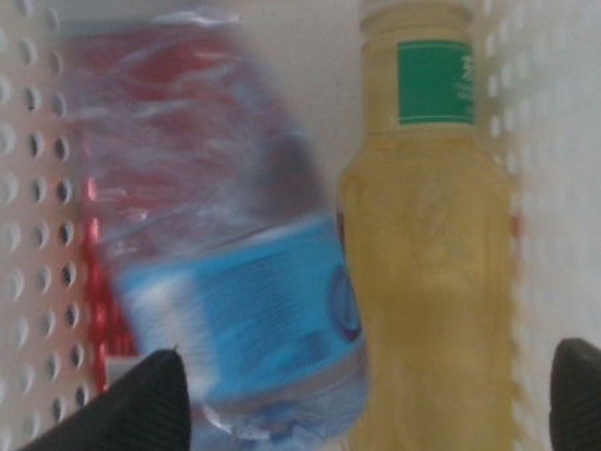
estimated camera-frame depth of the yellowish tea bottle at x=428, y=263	20.8 cm
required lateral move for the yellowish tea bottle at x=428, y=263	right
